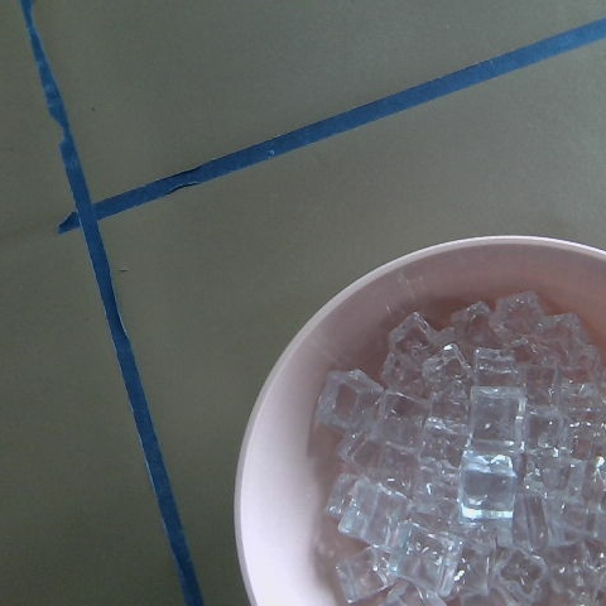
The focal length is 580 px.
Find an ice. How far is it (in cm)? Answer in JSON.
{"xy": [364, 575], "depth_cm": 26.9}
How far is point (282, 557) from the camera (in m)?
0.246
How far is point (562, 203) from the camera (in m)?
0.310
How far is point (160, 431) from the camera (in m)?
0.329
